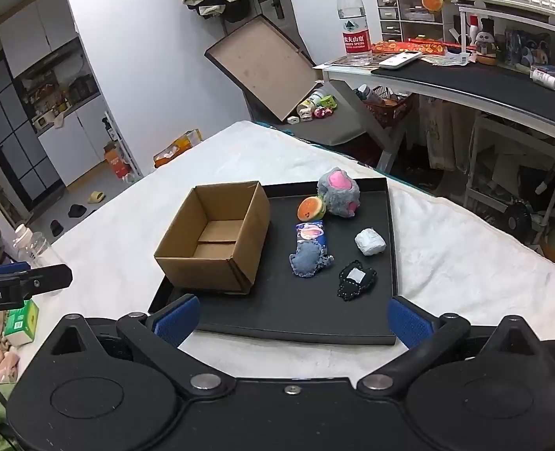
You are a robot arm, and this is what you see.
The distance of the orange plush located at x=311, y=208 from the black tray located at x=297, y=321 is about 22cm.
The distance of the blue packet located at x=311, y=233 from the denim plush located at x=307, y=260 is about 7cm.
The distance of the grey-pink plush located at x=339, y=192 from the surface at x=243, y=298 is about 26cm.
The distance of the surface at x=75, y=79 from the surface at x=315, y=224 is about 323cm.
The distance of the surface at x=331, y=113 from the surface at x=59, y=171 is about 279cm.
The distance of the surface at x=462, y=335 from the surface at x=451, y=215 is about 49cm.
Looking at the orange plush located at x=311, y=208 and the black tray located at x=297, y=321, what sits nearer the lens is the black tray.
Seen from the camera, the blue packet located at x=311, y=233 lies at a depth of 53cm.
